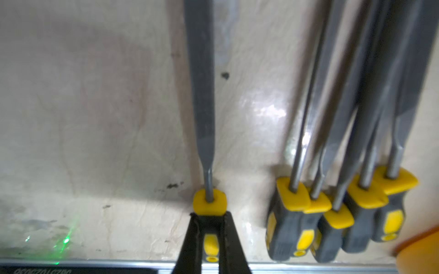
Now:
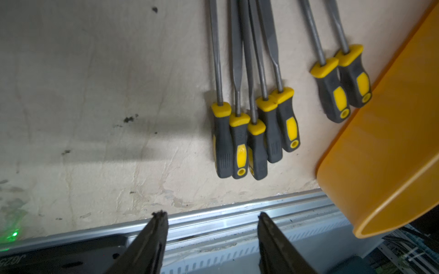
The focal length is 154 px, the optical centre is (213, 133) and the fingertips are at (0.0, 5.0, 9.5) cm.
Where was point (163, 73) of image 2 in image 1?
[221, 146]
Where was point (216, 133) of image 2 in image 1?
[278, 218]
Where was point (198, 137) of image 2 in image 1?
[251, 206]
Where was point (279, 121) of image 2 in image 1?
[377, 215]
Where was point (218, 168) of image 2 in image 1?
[271, 249]
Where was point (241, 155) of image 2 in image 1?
[305, 239]
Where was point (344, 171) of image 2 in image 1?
out of view
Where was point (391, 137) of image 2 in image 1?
out of view
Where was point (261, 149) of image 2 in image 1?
[336, 239]
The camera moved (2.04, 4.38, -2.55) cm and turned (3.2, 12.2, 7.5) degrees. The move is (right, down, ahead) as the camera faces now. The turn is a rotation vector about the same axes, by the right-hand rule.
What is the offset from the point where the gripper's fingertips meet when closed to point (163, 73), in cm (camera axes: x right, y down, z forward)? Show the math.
Match in image 1: (221, 146)
Lens distortion: small
With the camera's turn undone = (221, 146) rotated by (-3.2, -12.2, -7.5) degrees = (190, 156)
Parallax in y = 156 - 73 = 83 px
Pixels from centre = 156 - 133 = 23 px
Depth = (focal length × move down - pixels from centre × move ahead) / parallax = (154 × 4.38 - 23 × (-2.55)) / 83 = (674.52 - (-58.65)) / 83 = 733.17 / 83 = 8.8 cm
Right of the camera ≈ -2.9 cm
Down from the camera ≈ -3.2 cm
From the fingertips = (right, down, depth) - fingertips = (-2.9, -3.2, 8.8) - (0.0, 5.0, 9.5) = (-2.9, -8.2, -0.7) cm
Would the fingertips close on that exact spot? no
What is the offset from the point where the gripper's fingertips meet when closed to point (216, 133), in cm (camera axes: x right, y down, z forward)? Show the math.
Match in image 1: (278, 218)
Lens distortion: small
With the camera's turn undone = (278, 218) rotated by (-3.2, -12.2, -7.5) degrees = (254, 216)
Parallax in y = 216 - 133 = 83 px
Pixels from centre = 216 - 133 = 83 px
Depth = (focal length × move down - pixels from centre × move ahead) / parallax = (154 × 4.38 - 83 × (-2.55)) / 83 = (674.52 - (-211.65)) / 83 = 886.17 / 83 = 10.7 cm
Right of the camera = (x - centre x) × depth / focal length = (216 - 213) × 10.7 / 154 = 0.2 cm
Down from the camera = (y - centre y) × depth / focal length = (133 - 133) × 10.7 / 154 = 0.0 cm
From the fingertips = (right, down, depth) - fingertips = (0.2, 0.0, 10.7) - (0.0, 5.0, 9.5) = (0.2, -5.0, 1.2) cm
Would the fingertips close on that exact spot? no
